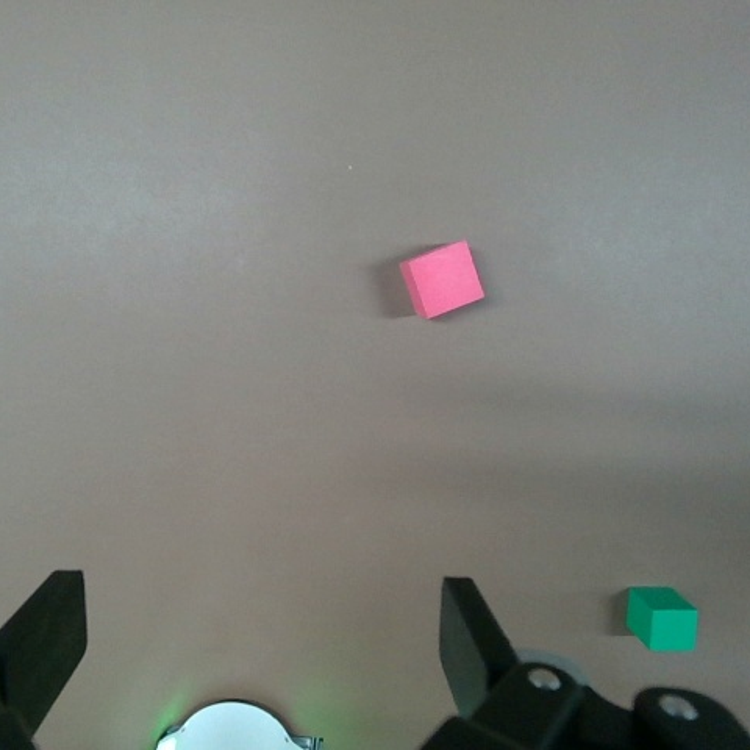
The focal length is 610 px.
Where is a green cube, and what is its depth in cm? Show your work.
Pixel: (663, 617)
Edges: (662, 588), (662, 650)
Apparent size = 650 − 588 = 62 px
True size ≈ 6.7 cm
Distance from the camera = focal length × true size ÷ apparent size = 610 × 6.7 ÷ 62 = 65.9 cm
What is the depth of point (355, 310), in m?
0.653
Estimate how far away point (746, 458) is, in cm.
67.5
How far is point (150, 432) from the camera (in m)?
0.679
